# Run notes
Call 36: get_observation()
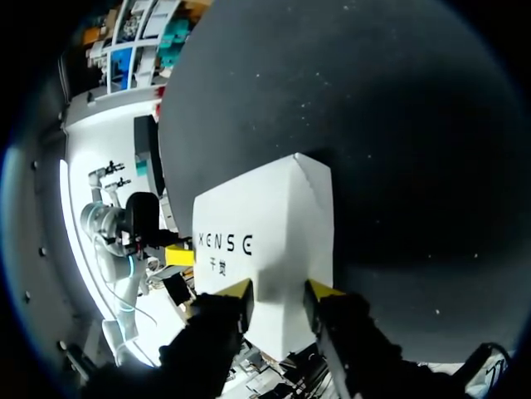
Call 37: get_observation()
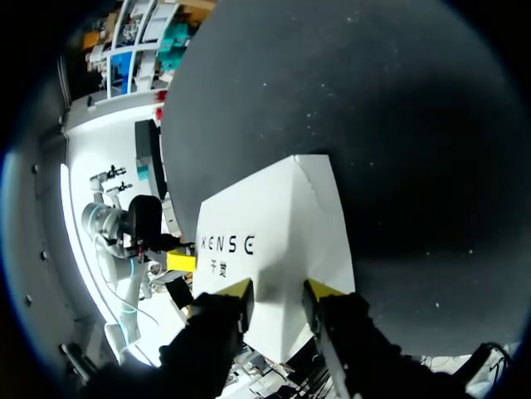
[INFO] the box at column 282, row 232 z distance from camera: 11.9 cm
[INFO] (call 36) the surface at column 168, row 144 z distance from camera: 49.2 cm
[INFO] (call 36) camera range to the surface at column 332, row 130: 11.5 cm
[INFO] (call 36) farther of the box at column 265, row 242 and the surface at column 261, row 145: the surface at column 261, row 145
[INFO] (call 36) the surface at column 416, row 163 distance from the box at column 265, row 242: 11.4 cm
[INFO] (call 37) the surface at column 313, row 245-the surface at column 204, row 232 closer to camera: the surface at column 313, row 245
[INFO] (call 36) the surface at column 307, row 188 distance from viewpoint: 11.4 cm
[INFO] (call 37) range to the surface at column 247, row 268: 13.8 cm
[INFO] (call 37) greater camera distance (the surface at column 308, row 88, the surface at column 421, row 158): the surface at column 308, row 88
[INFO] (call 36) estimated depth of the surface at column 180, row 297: 168.6 cm
